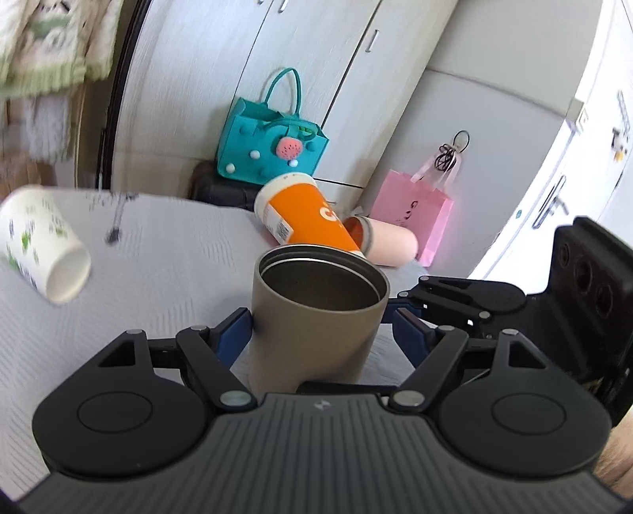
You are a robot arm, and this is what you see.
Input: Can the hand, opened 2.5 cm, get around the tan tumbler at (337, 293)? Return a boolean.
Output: false
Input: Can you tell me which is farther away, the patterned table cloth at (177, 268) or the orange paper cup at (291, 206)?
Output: the orange paper cup
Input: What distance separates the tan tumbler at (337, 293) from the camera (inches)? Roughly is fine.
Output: about 7 in
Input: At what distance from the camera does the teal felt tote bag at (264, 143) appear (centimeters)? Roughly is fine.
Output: about 77 cm
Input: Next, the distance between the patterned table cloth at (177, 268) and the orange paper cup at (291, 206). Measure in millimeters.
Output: about 139 mm
